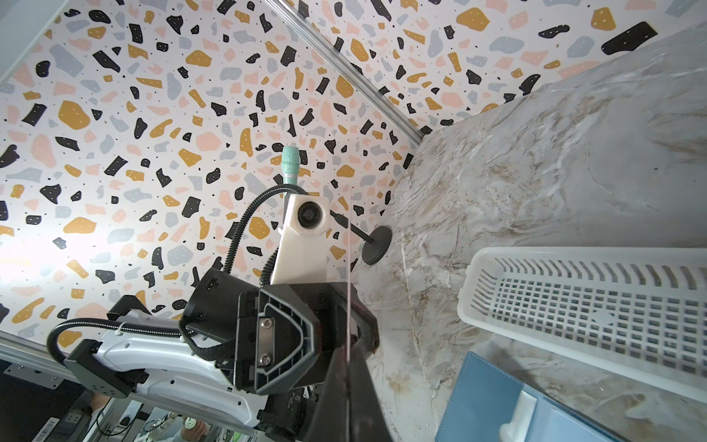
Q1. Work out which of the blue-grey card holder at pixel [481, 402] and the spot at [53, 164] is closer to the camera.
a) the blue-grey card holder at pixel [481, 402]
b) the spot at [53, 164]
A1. a) the blue-grey card holder at pixel [481, 402]

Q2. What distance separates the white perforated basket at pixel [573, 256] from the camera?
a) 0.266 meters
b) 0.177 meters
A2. a) 0.266 meters

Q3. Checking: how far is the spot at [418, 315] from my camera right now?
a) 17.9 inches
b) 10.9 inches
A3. a) 17.9 inches

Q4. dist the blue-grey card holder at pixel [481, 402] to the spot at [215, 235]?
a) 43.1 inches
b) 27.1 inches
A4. b) 27.1 inches

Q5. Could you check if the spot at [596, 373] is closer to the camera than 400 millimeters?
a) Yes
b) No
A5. a) Yes

